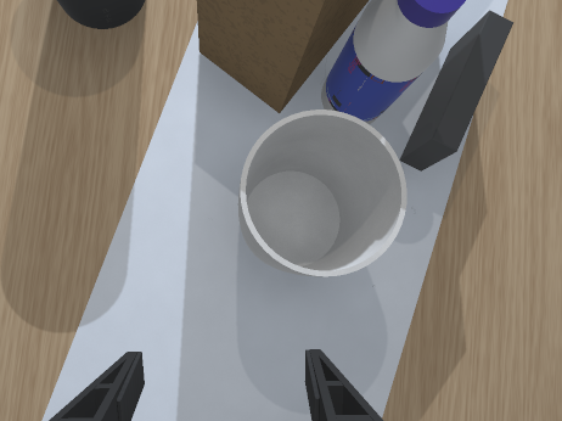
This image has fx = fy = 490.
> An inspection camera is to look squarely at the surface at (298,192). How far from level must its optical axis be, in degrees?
90
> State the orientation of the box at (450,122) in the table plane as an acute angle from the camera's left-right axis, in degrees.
64
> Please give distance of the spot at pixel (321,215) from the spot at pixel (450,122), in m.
0.103
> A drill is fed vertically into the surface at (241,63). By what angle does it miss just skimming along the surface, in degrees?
0
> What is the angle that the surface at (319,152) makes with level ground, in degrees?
86
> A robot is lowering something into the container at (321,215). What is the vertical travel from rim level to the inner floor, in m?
0.101
